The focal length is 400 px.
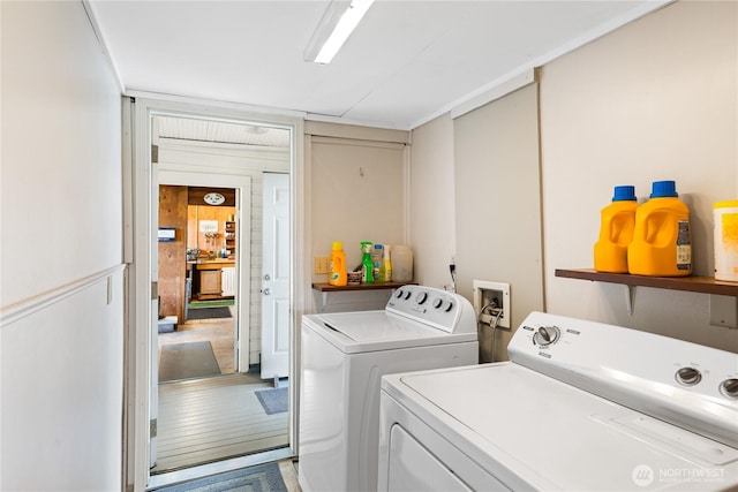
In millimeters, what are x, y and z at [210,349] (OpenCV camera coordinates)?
(-2048, 1341, 5195)

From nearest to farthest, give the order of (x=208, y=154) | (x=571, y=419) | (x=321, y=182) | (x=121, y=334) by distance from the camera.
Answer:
1. (x=571, y=419)
2. (x=121, y=334)
3. (x=321, y=182)
4. (x=208, y=154)

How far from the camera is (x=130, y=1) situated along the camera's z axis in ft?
4.56

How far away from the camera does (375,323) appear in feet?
7.14

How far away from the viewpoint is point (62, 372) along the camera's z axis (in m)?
1.11

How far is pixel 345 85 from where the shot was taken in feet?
7.02

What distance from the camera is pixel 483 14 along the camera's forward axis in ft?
4.80

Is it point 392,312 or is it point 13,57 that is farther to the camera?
point 392,312

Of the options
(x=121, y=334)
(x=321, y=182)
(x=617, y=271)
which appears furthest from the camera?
(x=321, y=182)

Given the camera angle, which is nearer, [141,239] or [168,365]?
[141,239]

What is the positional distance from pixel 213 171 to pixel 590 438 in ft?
12.3

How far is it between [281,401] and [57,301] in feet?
8.80

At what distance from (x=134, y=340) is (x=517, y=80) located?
7.94 ft

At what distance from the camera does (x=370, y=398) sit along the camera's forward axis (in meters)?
1.76

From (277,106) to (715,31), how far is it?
6.79 ft

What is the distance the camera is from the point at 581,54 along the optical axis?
1624 mm

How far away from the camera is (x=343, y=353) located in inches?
68.8

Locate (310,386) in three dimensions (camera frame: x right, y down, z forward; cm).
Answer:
(-31, 74, 212)

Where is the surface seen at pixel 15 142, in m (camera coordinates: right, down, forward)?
(-0.72, -0.21, 0.82)

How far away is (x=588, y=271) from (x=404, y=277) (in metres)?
1.50

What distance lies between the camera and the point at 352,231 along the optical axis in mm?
2795

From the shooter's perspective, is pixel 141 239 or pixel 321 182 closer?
pixel 141 239

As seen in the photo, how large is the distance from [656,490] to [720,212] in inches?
29.8
